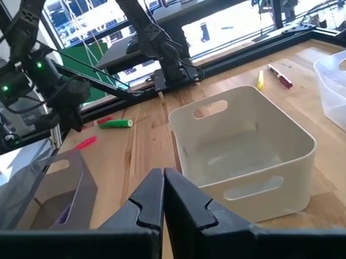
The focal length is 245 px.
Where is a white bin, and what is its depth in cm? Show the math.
Position in the image: (250, 150)
Edge pixels: (188, 105), (307, 205)
Size in the image = √((307 − 188)² + (205 − 105)²) = 155 px
Actual size ≈ 21.6 cm
Depth = focal length × actual size ÷ size in the image = 245 × 21.6 ÷ 155 = 34.1 cm
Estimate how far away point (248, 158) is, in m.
0.359
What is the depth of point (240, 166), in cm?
35.1
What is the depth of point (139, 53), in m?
1.043
